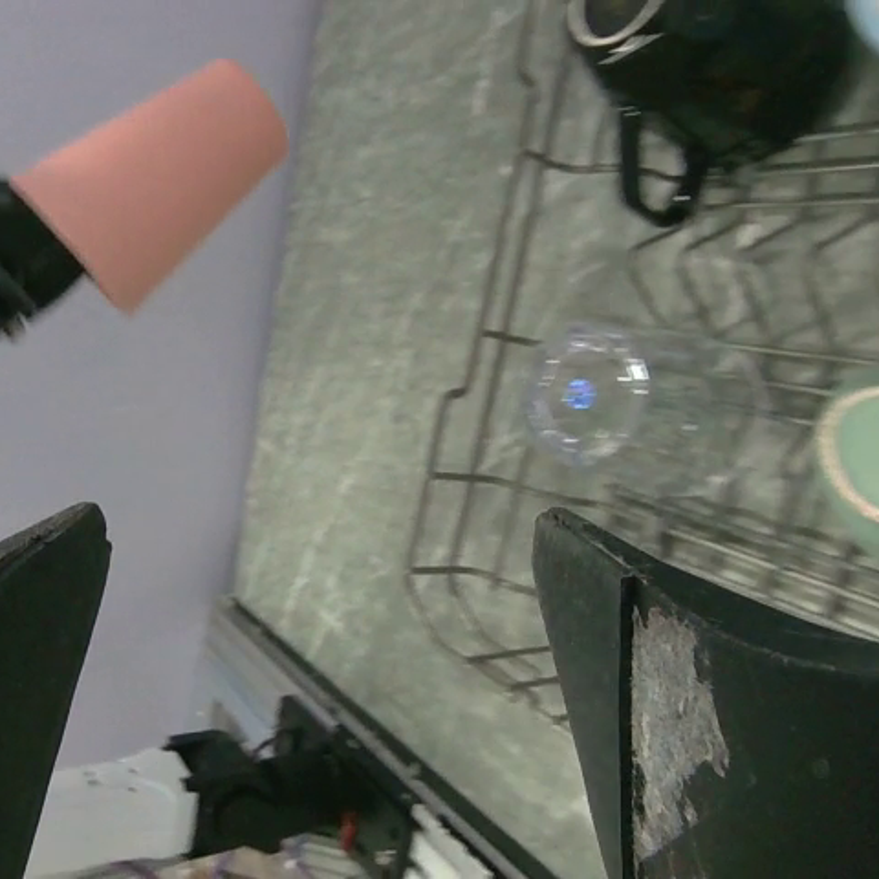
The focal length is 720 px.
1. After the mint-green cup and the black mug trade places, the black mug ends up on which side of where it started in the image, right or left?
right
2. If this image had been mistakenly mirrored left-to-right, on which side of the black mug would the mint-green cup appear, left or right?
left
